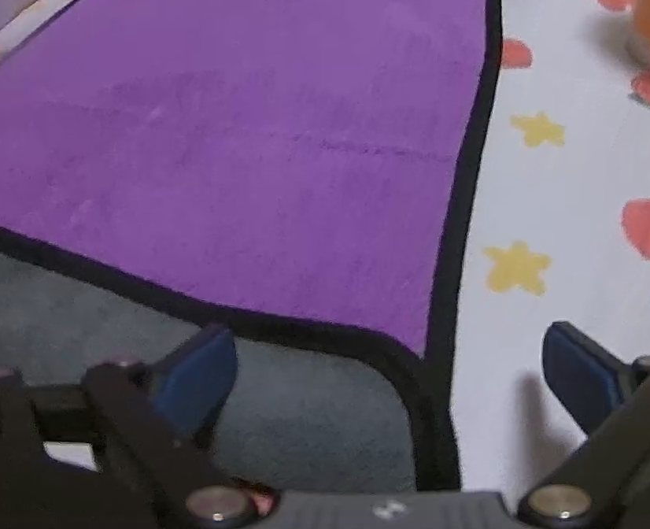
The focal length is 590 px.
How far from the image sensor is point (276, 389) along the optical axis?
0.15 metres

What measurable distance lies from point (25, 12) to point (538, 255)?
0.40 m

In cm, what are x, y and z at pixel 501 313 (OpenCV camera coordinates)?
(5.8, 1.7, 18.7)

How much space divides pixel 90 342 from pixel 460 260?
0.13 m

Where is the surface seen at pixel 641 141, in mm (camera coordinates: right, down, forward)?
(145, -54, 235)

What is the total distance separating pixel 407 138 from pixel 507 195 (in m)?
0.05

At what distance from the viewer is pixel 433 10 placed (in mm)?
308

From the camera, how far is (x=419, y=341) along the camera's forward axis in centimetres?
17.9

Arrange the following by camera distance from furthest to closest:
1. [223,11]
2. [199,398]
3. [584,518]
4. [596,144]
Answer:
[223,11], [596,144], [199,398], [584,518]

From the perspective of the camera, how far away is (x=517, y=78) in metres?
0.27

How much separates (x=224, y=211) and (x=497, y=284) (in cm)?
10.5

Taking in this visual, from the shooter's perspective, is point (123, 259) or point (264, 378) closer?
point (264, 378)

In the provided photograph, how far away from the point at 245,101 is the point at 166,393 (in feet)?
0.62

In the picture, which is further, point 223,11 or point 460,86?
point 223,11

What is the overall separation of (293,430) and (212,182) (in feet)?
0.40

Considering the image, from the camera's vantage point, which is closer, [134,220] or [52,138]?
[134,220]

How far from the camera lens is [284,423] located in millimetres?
146

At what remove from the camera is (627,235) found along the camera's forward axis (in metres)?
0.20

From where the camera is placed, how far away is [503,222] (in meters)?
0.21

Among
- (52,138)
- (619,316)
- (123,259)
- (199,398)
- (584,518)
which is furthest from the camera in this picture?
(52,138)

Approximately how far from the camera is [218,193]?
22.8 centimetres

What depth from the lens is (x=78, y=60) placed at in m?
0.30

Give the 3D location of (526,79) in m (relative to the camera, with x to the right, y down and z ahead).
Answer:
(0.100, -0.092, 0.269)
